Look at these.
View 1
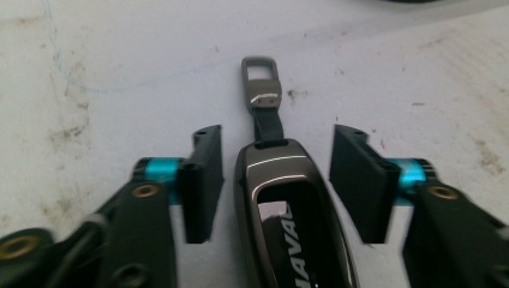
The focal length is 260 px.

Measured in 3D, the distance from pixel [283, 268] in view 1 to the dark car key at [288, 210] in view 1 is 0.7 inches.
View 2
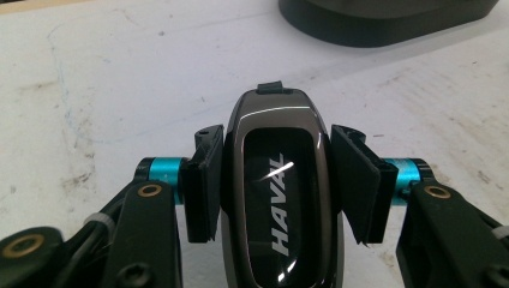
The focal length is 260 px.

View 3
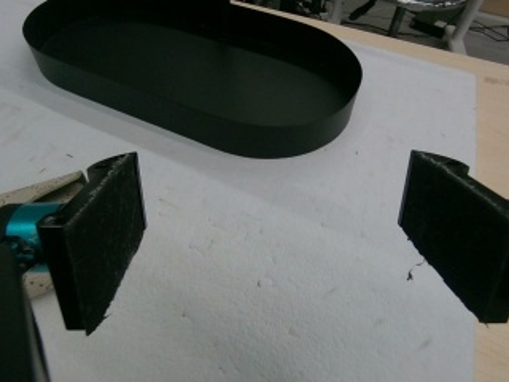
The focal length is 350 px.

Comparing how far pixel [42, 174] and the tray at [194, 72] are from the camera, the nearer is pixel [42, 174].
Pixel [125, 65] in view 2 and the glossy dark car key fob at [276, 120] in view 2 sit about 6.9 inches from each other.
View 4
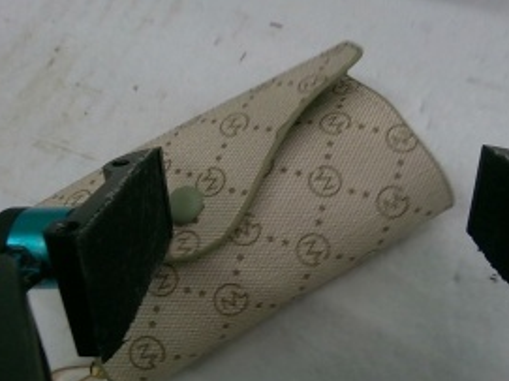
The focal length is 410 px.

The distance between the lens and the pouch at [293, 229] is 4.1 inches.
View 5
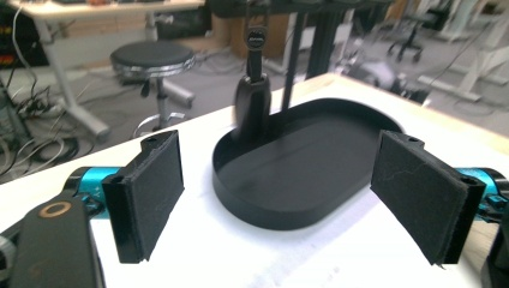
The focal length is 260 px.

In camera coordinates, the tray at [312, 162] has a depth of 13.7 inches.
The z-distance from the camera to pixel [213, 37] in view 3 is 13.8 inches.
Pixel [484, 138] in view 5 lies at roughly 17.9 inches from the camera.
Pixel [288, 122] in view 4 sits 4.2 inches from the camera.
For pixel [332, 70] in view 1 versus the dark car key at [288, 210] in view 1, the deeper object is pixel [332, 70] in view 1.
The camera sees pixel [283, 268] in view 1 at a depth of 3.3 inches.
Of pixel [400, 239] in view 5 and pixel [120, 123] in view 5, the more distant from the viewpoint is pixel [120, 123] in view 5.
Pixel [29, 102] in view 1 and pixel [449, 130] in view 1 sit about 9.3 inches from each other.
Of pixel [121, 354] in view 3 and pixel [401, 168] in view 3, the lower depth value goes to pixel [121, 354] in view 3.
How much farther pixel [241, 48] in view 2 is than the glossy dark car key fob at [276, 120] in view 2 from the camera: 5.6 inches.
